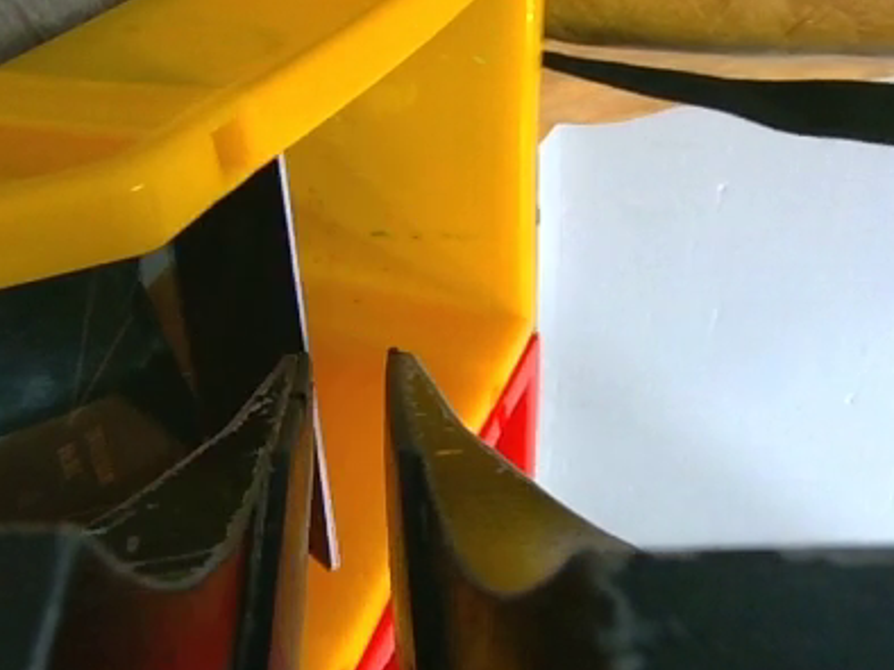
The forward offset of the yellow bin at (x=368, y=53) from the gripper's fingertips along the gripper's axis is 3 centimetres.
